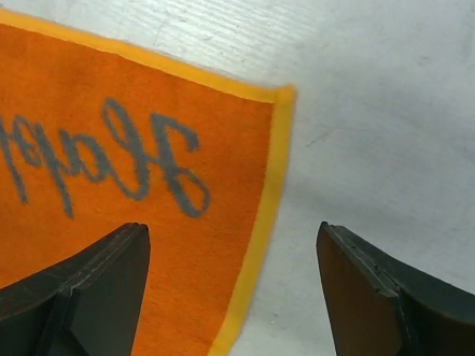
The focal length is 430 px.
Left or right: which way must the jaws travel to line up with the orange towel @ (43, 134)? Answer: left
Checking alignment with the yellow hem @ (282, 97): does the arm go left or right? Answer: right
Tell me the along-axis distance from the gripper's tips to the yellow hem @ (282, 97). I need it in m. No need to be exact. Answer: 0.08 metres
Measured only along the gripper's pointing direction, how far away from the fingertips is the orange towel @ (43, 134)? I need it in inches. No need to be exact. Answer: 3 inches
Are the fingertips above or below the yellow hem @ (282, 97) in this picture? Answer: below
